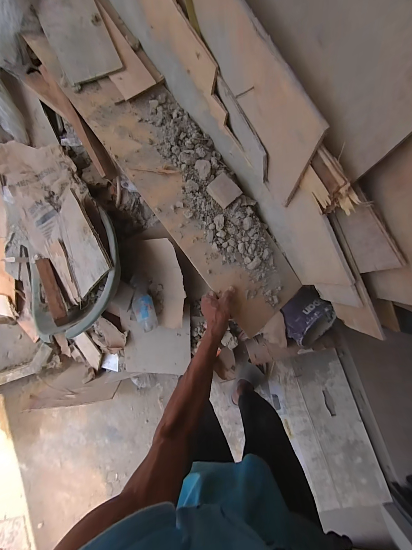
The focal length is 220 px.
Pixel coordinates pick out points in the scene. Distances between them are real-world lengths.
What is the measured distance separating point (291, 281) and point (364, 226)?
0.327 metres

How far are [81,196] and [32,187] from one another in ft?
0.724

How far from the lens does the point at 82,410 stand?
1377 millimetres

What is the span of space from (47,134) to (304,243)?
2.895 ft

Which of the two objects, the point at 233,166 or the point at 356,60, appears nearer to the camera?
the point at 356,60

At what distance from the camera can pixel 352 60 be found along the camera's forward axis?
0.836ft

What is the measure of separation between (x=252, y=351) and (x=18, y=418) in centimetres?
160.9

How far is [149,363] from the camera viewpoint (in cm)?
84.4

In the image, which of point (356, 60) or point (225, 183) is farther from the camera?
point (225, 183)

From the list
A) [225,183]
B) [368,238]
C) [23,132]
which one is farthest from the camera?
[23,132]

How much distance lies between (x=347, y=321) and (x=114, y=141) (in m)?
0.732

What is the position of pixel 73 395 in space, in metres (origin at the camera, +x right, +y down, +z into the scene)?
(-0.526, 0.475, 0.878)

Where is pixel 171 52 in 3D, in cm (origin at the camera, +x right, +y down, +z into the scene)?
(-8.4, -53.5, 53.5)

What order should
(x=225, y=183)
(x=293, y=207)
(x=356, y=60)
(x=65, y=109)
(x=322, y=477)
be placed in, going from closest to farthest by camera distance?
1. (x=356, y=60)
2. (x=293, y=207)
3. (x=225, y=183)
4. (x=65, y=109)
5. (x=322, y=477)

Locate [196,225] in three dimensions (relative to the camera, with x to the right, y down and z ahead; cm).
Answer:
(-2.5, -13.3, 59.4)

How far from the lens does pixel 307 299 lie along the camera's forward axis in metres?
0.757

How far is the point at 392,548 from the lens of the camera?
3.180 ft

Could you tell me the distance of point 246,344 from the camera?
88.6cm

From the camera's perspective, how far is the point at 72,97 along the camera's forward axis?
0.580 meters

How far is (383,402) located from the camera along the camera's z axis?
1.227 m

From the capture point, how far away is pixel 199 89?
0.534 m

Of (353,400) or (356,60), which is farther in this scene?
(353,400)

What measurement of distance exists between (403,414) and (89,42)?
1.984m
